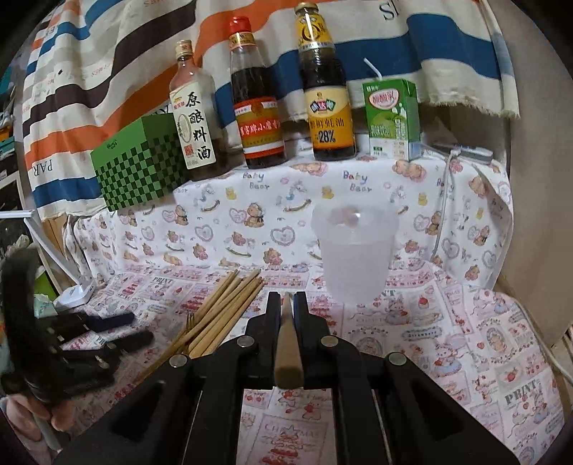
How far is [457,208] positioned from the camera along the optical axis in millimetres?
231

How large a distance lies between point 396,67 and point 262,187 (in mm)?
276

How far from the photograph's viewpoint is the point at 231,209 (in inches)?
12.29

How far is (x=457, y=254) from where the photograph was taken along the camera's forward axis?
0.829 ft

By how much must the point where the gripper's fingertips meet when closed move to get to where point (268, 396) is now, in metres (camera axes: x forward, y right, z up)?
(0.029, -0.018, -0.100)

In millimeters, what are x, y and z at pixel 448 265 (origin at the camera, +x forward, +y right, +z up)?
(271, 250, -38)

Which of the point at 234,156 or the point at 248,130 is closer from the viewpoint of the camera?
the point at 248,130

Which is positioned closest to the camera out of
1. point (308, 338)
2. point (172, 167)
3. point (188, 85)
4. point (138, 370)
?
point (308, 338)

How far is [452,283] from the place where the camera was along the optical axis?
8.53 inches

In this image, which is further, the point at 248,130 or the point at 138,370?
the point at 248,130

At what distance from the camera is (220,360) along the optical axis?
0.068 m

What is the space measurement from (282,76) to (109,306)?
49.0cm

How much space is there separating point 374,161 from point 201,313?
0.298 m

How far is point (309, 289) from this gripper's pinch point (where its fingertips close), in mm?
159

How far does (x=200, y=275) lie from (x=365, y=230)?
11.06 inches

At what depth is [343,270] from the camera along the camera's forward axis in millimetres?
226

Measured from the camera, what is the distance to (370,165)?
248 millimetres

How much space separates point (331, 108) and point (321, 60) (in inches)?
2.72

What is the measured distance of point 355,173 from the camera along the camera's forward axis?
0.833ft

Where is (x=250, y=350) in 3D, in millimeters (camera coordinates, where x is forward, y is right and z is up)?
(75, -14, -41)

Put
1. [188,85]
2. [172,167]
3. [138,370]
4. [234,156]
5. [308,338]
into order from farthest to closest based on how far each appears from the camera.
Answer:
1. [234,156]
2. [172,167]
3. [188,85]
4. [138,370]
5. [308,338]

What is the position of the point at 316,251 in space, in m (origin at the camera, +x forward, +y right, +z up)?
(0.325, 0.045, -0.015)

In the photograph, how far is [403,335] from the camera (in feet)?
0.617

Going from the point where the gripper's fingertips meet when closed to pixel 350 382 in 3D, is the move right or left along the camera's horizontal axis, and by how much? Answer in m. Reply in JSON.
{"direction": "right", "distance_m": 0.019}

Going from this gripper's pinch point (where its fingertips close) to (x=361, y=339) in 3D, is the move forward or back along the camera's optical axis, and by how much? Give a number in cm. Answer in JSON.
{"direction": "forward", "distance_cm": 6.8}

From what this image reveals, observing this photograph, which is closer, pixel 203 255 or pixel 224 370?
pixel 224 370

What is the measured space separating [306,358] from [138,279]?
0.429 meters
